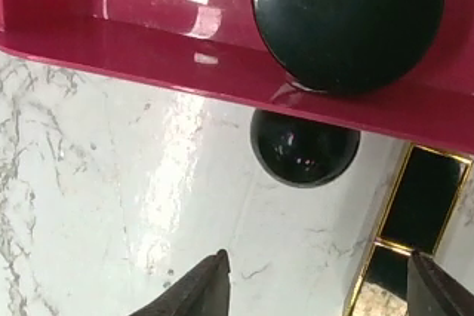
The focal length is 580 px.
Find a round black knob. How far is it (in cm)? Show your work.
Location: (305, 153)
Opposite edges: (253, 143), (350, 163)
Size in the image = sqrt((350 - 253)^2 + (163 - 143)^2) = 99 px
Physical size ≈ 2.7 cm
Distance from the camera = focal length * physical size / size in the image = 580 * 2.7 / 99 = 15.8 cm
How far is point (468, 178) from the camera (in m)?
0.216
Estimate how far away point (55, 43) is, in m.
0.150
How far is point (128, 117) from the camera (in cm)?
22.5
